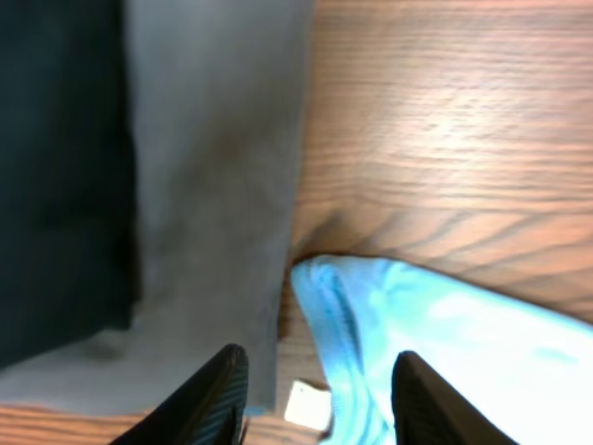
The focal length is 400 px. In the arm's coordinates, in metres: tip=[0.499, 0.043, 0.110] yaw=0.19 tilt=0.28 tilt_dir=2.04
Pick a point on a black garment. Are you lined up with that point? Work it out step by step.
Black garment: pixel (31, 153)
Going straight down, the gripper lands at: (338, 249)
Gap right in the image ≈ -0.080 m
Gap up in the image ≈ 0.049 m
Image right, in the arm's axes = (cos(yaw), sin(yaw)) = (cos(0.19), sin(0.19)) = (0.982, 0.189)
Image up, in the arm's axes = (-sin(yaw), cos(yaw)) = (-0.189, 0.982)
Move = gap right · image right + gap up · image up = -0.080 · (0.982, 0.189) + 0.049 · (-0.189, 0.982) = (-0.088, 0.033) m
New position = tip + move = (0.499, 0.043) + (-0.088, 0.033) = (0.411, 0.076) m
Length of the move = √((-0.088)² + 0.033²) = 0.094 m
Lined up (within 0.02 m)? 0.094 ≥ 0.02, so no
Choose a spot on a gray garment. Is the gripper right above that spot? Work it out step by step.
Gray garment: pixel (218, 50)
Going straight down, the gripper lands at: (338, 249)
Gap right in the image ≈ -0.039 m
Gap up in the image ≈ 0.083 m
Image right, in the arm's axes = (cos(yaw), sin(yaw)) = (cos(0.19), sin(0.19)) = (0.982, 0.189)
Image up, in the arm's axes = (-sin(yaw), cos(yaw)) = (-0.189, 0.982)
Move = gap right · image right + gap up · image up = -0.039 · (0.982, 0.189) + 0.083 · (-0.189, 0.982) = (-0.054, 0.074) m
New position = tip + move = (0.499, 0.043) + (-0.054, 0.074) = (0.445, 0.117) m
Length of the move = √((-0.054)² + 0.074²) = 0.092 m
Lined up (within 0.02 m)? 0.092 ≥ 0.02, so no
